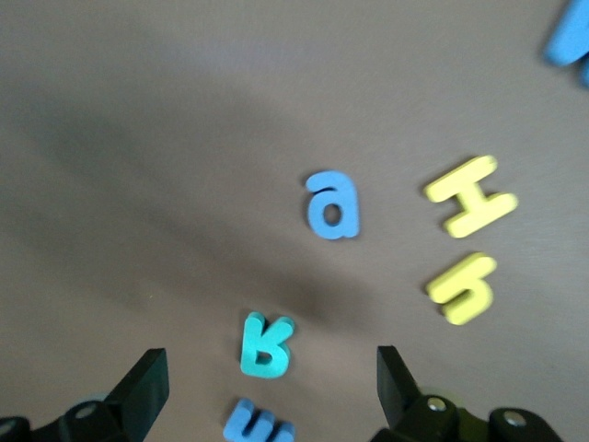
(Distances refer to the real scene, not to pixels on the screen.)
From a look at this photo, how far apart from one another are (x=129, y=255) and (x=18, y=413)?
13.1cm

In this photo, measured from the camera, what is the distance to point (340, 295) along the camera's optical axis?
188 mm

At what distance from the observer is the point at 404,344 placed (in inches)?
7.47

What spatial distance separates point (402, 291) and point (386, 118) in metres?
0.088

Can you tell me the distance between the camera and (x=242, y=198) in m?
0.184

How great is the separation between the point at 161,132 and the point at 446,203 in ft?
0.486

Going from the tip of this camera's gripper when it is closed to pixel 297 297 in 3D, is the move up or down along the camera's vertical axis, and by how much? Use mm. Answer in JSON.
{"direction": "up", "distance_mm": 19}

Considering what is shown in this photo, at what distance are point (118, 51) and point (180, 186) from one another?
0.074 meters

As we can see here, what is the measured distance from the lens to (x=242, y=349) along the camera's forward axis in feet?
0.629

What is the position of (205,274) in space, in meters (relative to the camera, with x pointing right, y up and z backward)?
(-0.049, -0.028, -0.193)

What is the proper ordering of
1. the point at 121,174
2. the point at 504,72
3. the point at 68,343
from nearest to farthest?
1. the point at 504,72
2. the point at 121,174
3. the point at 68,343

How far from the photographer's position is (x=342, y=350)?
194 millimetres

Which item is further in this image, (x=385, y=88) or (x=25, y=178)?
(x=25, y=178)

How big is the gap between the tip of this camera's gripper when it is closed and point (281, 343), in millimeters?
28

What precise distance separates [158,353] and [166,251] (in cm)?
6.4

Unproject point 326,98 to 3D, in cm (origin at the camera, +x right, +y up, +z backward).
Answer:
(1.4, 6.0, -17.2)

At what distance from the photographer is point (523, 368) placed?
0.613ft

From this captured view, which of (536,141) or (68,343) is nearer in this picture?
(536,141)

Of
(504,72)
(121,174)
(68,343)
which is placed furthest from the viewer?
(68,343)

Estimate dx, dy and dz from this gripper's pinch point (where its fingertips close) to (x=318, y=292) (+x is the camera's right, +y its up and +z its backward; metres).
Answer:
(0.023, 0.023, -0.025)

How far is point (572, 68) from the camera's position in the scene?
16.0cm

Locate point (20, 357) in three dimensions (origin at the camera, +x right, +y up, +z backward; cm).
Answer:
(-16.6, -8.1, -21.3)

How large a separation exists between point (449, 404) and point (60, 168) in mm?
210

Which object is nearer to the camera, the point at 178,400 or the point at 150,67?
the point at 150,67

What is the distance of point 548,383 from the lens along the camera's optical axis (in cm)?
18.7

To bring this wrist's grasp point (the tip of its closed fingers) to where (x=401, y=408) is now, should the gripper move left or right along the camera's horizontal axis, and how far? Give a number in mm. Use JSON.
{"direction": "right", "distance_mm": 45}

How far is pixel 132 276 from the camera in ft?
0.647
